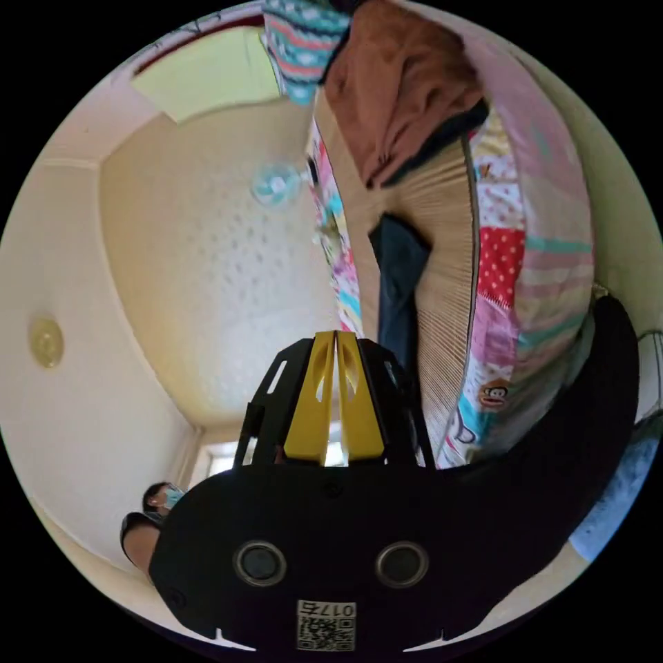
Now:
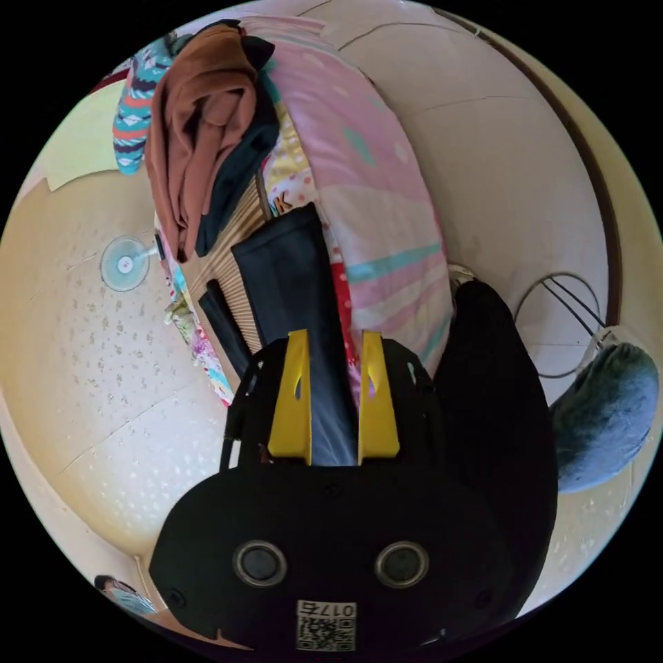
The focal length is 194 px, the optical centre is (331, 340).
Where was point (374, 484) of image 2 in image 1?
on the gripper
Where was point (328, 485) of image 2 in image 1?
on the gripper
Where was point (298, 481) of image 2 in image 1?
on the gripper
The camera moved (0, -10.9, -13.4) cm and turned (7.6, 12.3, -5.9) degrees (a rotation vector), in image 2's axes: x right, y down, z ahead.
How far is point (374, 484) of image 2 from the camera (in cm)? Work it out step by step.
Same point in image 1: it moves with the camera, so can't triangulate
Estimated depth ≈ 4.5 cm
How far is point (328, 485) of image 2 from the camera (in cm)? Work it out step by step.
Same point in image 1: it moves with the camera, so can't triangulate
Estimated depth ≈ 4.5 cm
